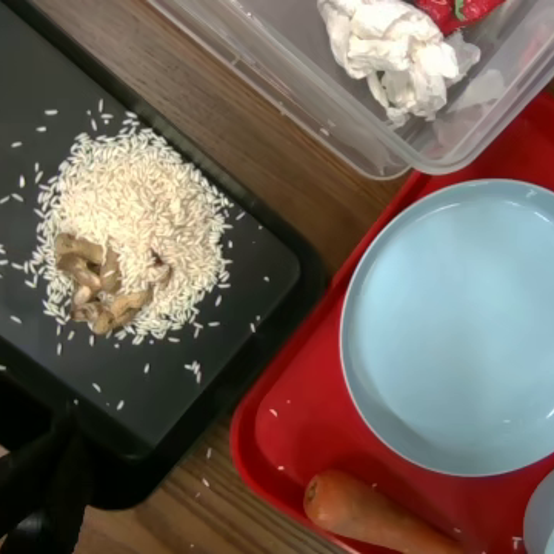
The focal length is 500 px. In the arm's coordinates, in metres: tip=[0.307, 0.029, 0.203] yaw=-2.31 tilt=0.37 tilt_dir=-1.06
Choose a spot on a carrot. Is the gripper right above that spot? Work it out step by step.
Carrot: pixel (350, 510)
Going straight down, the gripper lands at: (282, 297)
Error right in the picture ≈ 0.039 m
Error up in the picture ≈ -0.123 m
Picture right, in the arm's axes = (cos(yaw), sin(yaw)) = (cos(-2.31), sin(-2.31)) = (-0.674, -0.739)
Picture up, in the arm's axes = (-sin(yaw), cos(yaw)) = (0.739, -0.674)
Move = error right × picture right + error up × picture up = 0.039 × (-0.674, -0.739) + (-0.123) × (0.739, -0.674) = (-0.117, 0.054) m
Target = tip + move = (0.307, 0.029) + (-0.117, 0.054) = (0.190, 0.083) m
Length of the move = √((-0.117)² + 0.054²) = 0.129 m
Lined up (within 0.02 m)? 0.129 ≥ 0.02, so no
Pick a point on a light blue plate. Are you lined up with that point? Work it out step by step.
Light blue plate: pixel (487, 313)
Going straight down, the gripper lands at: (282, 297)
Error right in the picture ≈ 0.132 m
Error up in the picture ≈ -0.011 m
Picture right, in the arm's axes = (cos(yaw), sin(yaw)) = (cos(-2.31), sin(-2.31)) = (-0.674, -0.739)
Picture up, in the arm's axes = (-sin(yaw), cos(yaw)) = (0.739, -0.674)
Move = error right × picture right + error up × picture up = 0.132 × (-0.674, -0.739) + (-0.011) × (0.739, -0.674) = (-0.097, -0.090) m
Target = tip + move = (0.307, 0.029) + (-0.097, -0.090) = (0.210, -0.061) m
Length of the move = √((-0.097)² + (-0.090)²) = 0.132 m
Lined up (within 0.02 m)? 0.132 ≥ 0.02, so no
